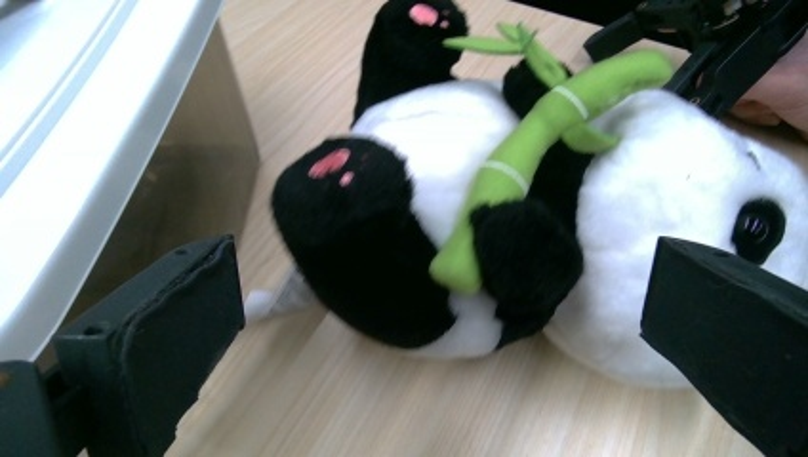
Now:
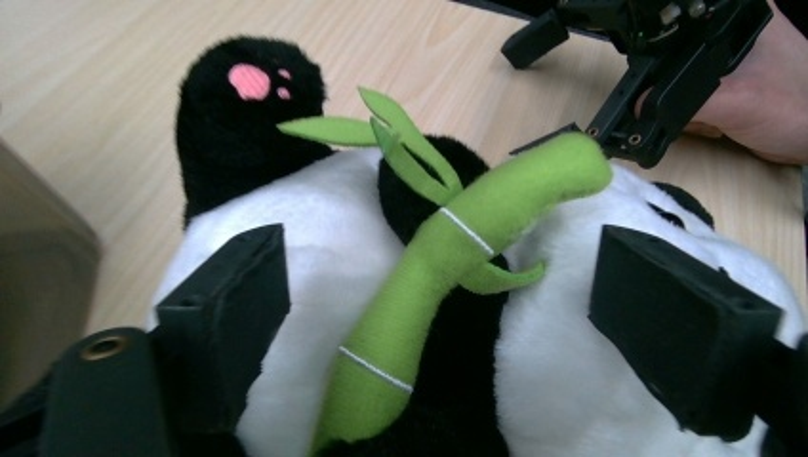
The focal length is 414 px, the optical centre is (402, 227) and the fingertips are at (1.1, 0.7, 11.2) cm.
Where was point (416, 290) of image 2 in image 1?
[534, 134]
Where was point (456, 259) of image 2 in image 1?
[562, 116]
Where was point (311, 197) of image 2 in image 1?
[457, 91]
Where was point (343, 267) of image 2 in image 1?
[482, 127]
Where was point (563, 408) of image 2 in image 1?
[623, 228]
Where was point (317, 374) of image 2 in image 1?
[463, 184]
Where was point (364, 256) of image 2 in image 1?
[496, 122]
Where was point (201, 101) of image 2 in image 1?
[391, 24]
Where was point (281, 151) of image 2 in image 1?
[438, 62]
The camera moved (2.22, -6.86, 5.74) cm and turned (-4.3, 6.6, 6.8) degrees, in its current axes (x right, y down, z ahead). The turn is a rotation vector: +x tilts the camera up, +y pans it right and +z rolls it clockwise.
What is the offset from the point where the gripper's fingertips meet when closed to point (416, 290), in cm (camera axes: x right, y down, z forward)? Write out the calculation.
In image 1: (534, 134)
Lens distortion: small
With the camera's turn undone = (534, 134) rotated by (4.3, -6.6, -6.8) degrees = (472, 92)
Parallax in y = 92 - 290 = -198 px
Pixels from centre = 92 - 227 = -135 px
Depth = (focal length * move down - pixels from centre * move ahead) / parallax = (414 * (-6.86) - (-135) * 5.74) / (-198) = (-2840.04 - (-774.9)) / (-198) = -2065.14 / (-198) = 10.4 cm
Right of the camera = (x - centre x) * depth / focal length = (416 - 402) * 10.4 / 414 = 0.4 cm
Down from the camera = (y - centre y) * depth / focal length = (290 - 227) * 10.4 / 414 = 1.6 cm
Offset = (right, down, depth) - fingertips = (0.4, 1.6, 10.4) - (1.1, 0.7, 11.2) = (-0.7, 0.9, -0.8) cm
Would the fingertips close on that exact spot? yes
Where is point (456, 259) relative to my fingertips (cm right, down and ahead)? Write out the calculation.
In image 1: (562, 116)
Lens distortion: small
With the camera's turn undone = (562, 116) rotated by (4.3, -6.6, -6.8) degrees = (497, 71)
Parallax in y = 71 - 259 = -188 px
Pixels from centre = 71 - 227 = -156 px
Depth = (focal length * move down - pixels from centre * move ahead) / parallax = (414 * (-6.86) - (-156) * 5.74) / (-188) = (-2840.04 - (-895.44)) / (-188) = -1944.6 / (-188) = 10.3 cm
Right of the camera = (x - centre x) * depth / focal length = (456 - 402) * 10.3 / 414 = 1.3 cm
Down from the camera = (y - centre y) * depth / focal length = (259 - 227) * 10.3 / 414 = 0.8 cm
Offset = (right, down, depth) - fingertips = (1.3, 0.8, 10.3) - (1.1, 0.7, 11.2) = (0.2, 0.1, -0.9) cm
Would the fingertips close on that exact spot? yes
